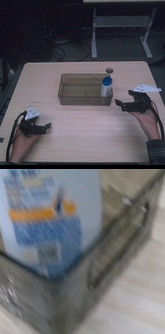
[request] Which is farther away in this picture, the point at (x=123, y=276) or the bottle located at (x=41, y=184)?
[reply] The point at (x=123, y=276)
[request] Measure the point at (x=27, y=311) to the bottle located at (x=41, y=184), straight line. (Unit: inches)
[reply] 4.0 inches
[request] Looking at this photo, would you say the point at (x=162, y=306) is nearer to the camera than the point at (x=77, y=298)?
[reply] No
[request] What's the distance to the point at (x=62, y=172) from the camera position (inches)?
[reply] 5.8 inches
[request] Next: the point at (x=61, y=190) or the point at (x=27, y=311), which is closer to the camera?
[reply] The point at (x=61, y=190)
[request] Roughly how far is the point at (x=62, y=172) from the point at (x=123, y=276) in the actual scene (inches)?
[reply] 5.4 inches
